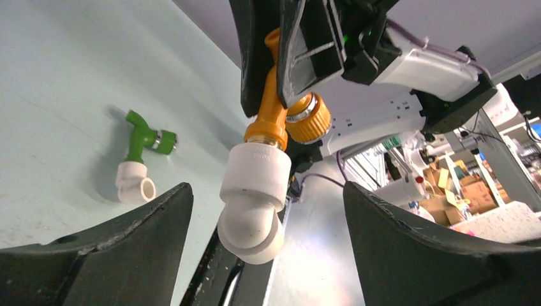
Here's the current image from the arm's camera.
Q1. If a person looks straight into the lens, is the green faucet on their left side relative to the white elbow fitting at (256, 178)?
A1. No.

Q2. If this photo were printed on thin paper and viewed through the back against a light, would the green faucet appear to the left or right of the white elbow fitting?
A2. Right.

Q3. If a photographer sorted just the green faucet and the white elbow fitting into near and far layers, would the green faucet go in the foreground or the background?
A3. The background.

